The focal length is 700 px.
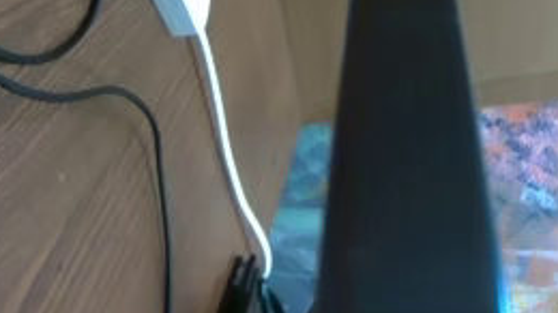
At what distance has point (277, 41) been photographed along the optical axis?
37.24 inches

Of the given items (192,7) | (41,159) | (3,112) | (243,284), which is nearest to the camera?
(3,112)

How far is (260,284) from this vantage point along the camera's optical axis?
69.7 centimetres

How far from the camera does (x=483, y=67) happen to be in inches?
39.22

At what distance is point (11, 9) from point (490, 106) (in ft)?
2.600

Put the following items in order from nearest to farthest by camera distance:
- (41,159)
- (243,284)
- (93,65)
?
(41,159)
(93,65)
(243,284)

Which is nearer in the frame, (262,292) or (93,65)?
(93,65)

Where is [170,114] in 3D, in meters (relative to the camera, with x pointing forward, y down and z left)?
(0.572, -0.034, 0.082)

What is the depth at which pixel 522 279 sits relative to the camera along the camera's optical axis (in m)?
1.191

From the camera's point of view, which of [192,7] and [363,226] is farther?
[192,7]

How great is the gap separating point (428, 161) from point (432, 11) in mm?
27

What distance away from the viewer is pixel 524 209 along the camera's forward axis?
3.662 feet

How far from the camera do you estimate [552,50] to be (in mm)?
966

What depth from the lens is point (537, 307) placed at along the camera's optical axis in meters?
1.218

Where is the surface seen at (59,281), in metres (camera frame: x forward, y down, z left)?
(0.408, 0.065, 0.114)

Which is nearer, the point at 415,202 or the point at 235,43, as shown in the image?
the point at 415,202

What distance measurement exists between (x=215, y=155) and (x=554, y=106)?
0.591 meters

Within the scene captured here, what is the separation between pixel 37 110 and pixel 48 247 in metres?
0.073

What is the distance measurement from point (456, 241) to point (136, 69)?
477mm

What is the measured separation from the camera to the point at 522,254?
45.81 inches

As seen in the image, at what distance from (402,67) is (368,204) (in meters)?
0.021

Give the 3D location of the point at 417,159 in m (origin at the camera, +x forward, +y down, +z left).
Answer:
(0.067, 0.000, -0.014)

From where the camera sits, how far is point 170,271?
55.4 centimetres
